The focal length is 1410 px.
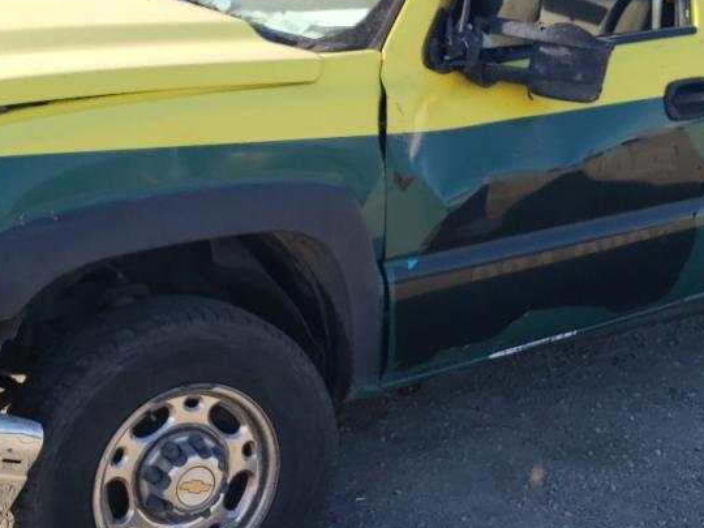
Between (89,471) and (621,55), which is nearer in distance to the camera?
(89,471)

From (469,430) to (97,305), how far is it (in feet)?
5.57

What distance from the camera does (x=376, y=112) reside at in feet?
11.8

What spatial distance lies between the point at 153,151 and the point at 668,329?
3306mm

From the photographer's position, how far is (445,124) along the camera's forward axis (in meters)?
3.72

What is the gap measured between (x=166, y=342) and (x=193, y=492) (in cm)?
43

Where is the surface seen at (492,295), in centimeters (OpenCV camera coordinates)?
(40, 9, 400)

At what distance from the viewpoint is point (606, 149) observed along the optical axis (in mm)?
4159

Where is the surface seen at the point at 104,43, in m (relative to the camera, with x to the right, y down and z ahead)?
(-0.59, -0.53, 3.36)

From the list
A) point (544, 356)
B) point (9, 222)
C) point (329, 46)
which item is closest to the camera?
point (9, 222)

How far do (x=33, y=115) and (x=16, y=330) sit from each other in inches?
20.9

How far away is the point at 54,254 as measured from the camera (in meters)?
3.04

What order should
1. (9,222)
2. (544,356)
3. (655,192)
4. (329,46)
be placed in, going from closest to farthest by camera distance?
(9,222), (329,46), (655,192), (544,356)

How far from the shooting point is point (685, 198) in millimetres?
4472

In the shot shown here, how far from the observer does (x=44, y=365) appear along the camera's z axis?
3290 mm

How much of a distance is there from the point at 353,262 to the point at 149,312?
22.0 inches

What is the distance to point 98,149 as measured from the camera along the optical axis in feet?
10.2

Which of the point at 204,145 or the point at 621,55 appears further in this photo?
the point at 621,55

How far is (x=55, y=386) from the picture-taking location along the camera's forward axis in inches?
127

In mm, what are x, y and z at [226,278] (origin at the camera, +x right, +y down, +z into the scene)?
(-330, 37, 3697)

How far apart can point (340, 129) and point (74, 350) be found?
2.79 ft

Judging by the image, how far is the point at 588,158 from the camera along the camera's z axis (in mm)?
4111

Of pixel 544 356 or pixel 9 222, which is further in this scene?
pixel 544 356
